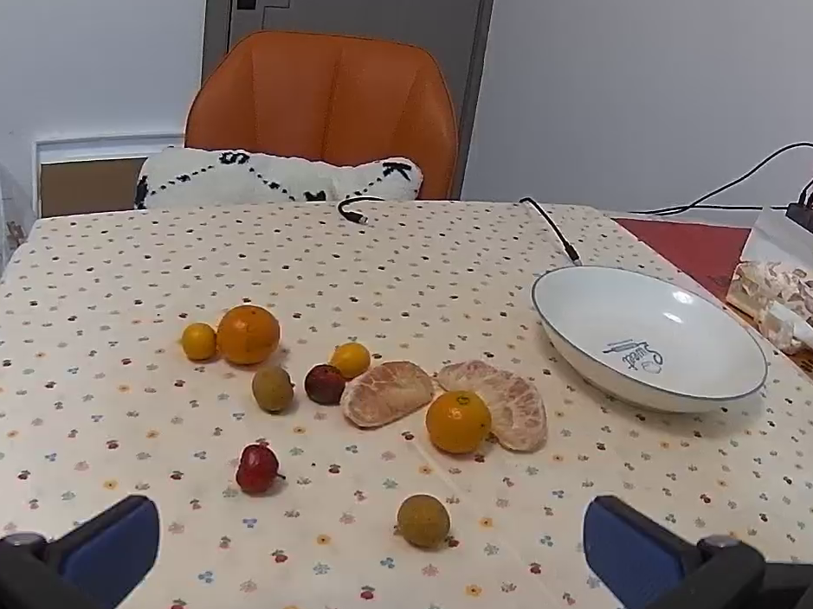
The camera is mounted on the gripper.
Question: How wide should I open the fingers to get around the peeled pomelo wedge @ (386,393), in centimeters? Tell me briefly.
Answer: From the image, the width of the peeled pomelo wedge @ (386,393) is estimated at 3.8 cm.

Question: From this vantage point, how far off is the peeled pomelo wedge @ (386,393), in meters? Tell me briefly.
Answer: The peeled pomelo wedge @ (386,393) sits 0.410 m from the camera.

